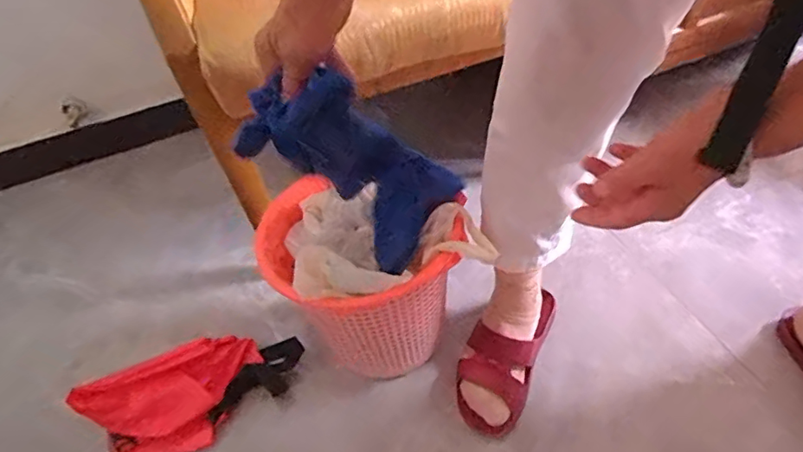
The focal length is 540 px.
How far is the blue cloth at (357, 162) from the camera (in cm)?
57.5
